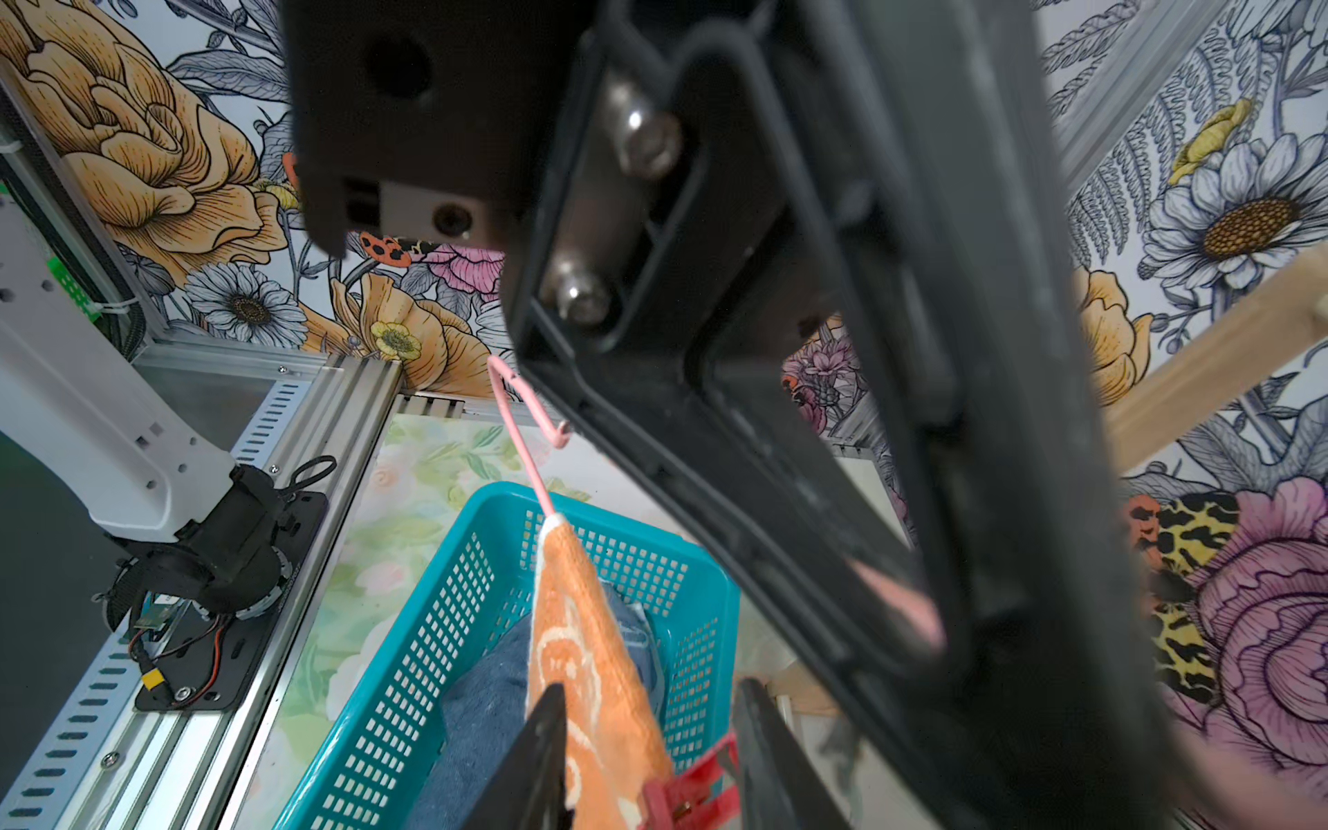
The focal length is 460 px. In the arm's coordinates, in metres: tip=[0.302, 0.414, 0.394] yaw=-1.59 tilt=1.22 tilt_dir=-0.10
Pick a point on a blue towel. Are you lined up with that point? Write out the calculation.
Blue towel: pixel (481, 701)
Spot straight below the gripper: (612, 756)
Error right in the image ≈ -0.072 m
Error up in the image ≈ 0.081 m
Image right, in the arm's axes = (cos(yaw), sin(yaw)) = (cos(-1.59), sin(-1.59)) = (-0.019, -1.000)
Image up, in the arm's axes = (-sin(yaw), cos(yaw)) = (1.000, -0.019)
Move = error right · image right + error up · image up = -0.072 · (-0.019, -1.000) + 0.081 · (1.000, -0.019) = (0.082, 0.070) m
Goal = tip + move = (0.302, 0.414) + (0.082, 0.070) = (0.384, 0.484) m
Length of the move = √(0.082² + 0.070²) = 0.108 m
Lined up (within 0.02 m)? 0.108 ≥ 0.02, so no
